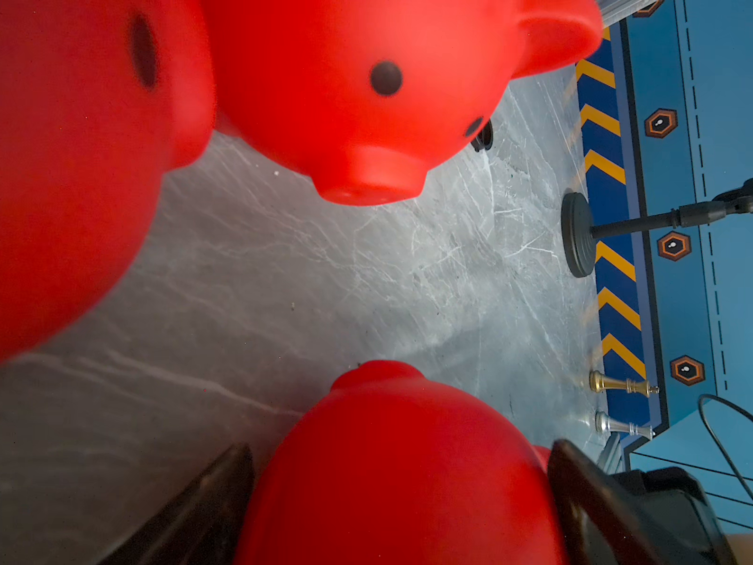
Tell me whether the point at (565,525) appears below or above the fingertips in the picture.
below
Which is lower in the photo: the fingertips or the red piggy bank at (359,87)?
the fingertips
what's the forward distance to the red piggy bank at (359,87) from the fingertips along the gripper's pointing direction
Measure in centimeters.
1.9
